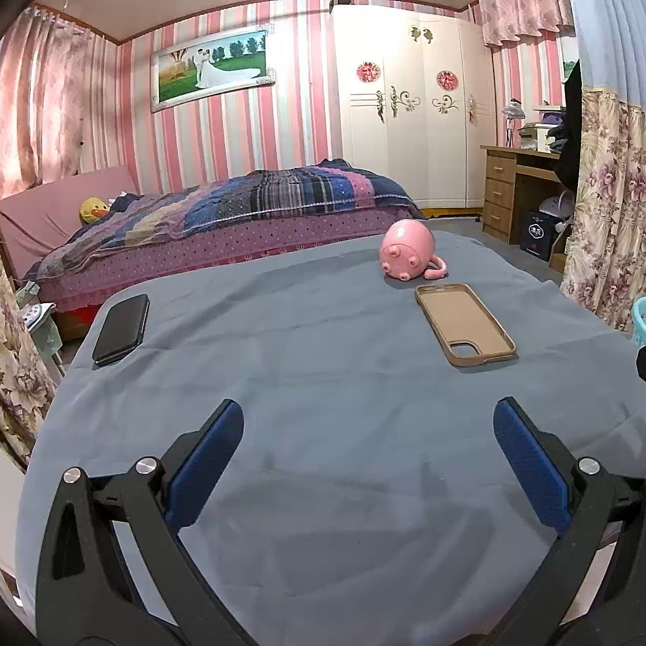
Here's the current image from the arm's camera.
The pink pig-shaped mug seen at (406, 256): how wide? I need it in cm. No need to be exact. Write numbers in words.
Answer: eight centimetres
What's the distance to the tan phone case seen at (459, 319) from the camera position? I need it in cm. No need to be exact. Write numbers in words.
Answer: thirty-four centimetres
